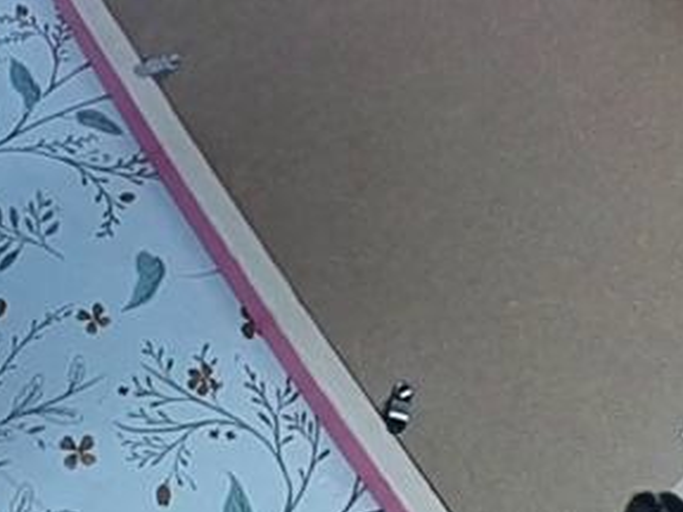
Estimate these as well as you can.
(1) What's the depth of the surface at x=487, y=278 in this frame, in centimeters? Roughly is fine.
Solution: 35 centimeters, roughly.
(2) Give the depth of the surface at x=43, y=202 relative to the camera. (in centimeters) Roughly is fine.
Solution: Estimated at 32 centimeters.
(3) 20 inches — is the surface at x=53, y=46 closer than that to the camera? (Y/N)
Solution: Y
